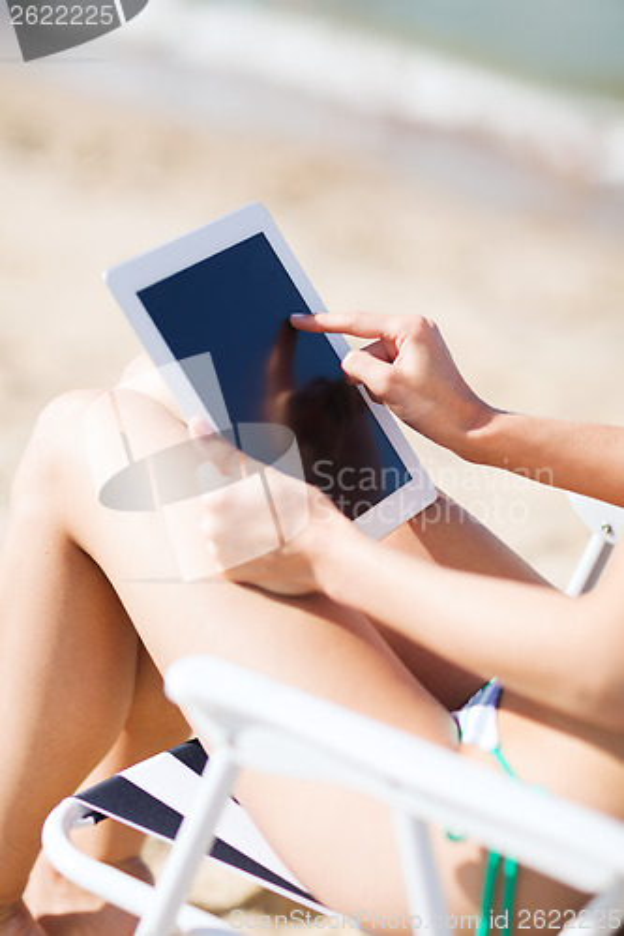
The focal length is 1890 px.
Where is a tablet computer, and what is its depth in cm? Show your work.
Position in the image: (267, 362)
Edges: (162, 246), (413, 515)
Span in pixels = √((413 - 162)² + (515 - 246)²) = 368 px
Physical span ≈ 22.5 cm
Depth = focal length × physical span / span in pixels = 1890 × 22.5 / 368 = 115.6 cm
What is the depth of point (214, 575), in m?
1.068
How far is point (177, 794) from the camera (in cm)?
115.4
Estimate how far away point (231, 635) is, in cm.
105.2
